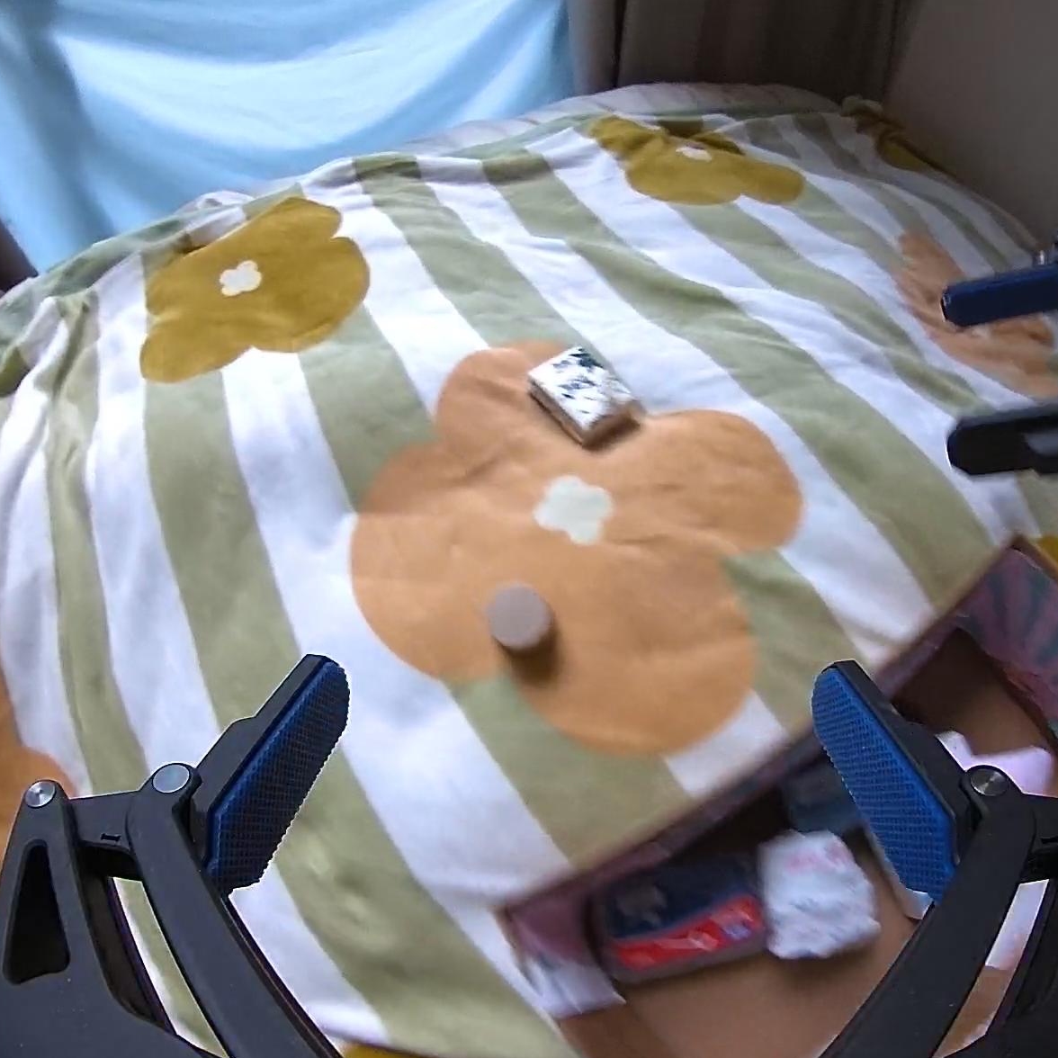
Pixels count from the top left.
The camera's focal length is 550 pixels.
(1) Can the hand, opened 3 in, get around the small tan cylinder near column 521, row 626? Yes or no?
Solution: Yes.
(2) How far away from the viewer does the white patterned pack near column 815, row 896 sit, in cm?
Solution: 19.6 cm.
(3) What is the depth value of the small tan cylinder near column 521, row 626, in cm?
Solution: 29.2 cm.
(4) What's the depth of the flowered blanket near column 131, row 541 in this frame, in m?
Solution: 0.304 m.
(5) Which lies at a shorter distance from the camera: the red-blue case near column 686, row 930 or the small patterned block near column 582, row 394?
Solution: The red-blue case.
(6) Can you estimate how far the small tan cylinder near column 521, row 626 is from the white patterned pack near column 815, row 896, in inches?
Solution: 8.1 in.
